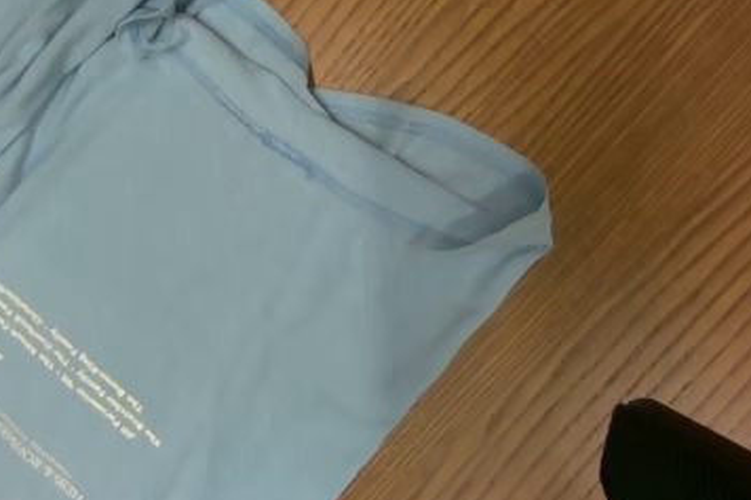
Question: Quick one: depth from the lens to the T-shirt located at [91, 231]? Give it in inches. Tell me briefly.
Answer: Maybe 16 inches.

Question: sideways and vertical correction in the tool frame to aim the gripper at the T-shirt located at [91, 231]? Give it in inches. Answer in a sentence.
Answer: Move the gripper 5 inches left and 5 inches down.

